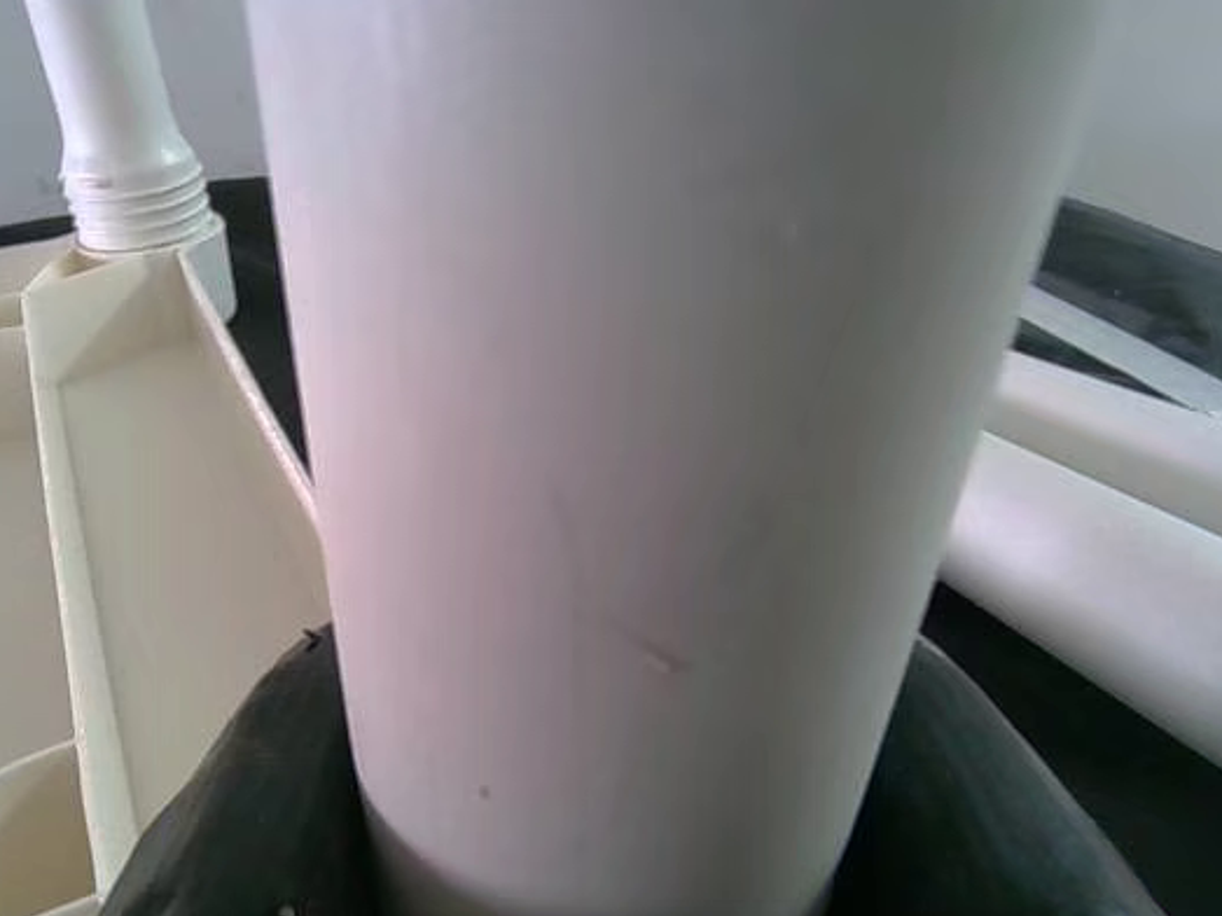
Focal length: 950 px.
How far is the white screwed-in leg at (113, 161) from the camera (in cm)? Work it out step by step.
Actual size ≈ 4.4 cm
Opposite edges: (62, 175), (187, 143)
Apparent size = √((187 − 62)² + (175 − 143)²) = 129 px
Distance from the camera = focal length × actual size / apparent size = 950 × 4.4 / 129 = 32.4 cm
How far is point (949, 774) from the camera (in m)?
0.06
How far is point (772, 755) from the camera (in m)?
0.06
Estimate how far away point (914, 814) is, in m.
0.06
